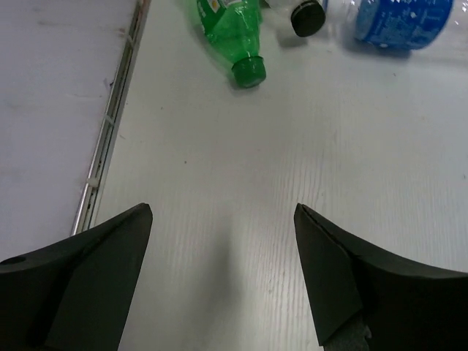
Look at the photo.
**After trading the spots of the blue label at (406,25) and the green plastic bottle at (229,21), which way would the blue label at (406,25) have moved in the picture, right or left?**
left

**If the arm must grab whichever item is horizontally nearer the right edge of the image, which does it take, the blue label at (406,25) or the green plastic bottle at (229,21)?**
the blue label

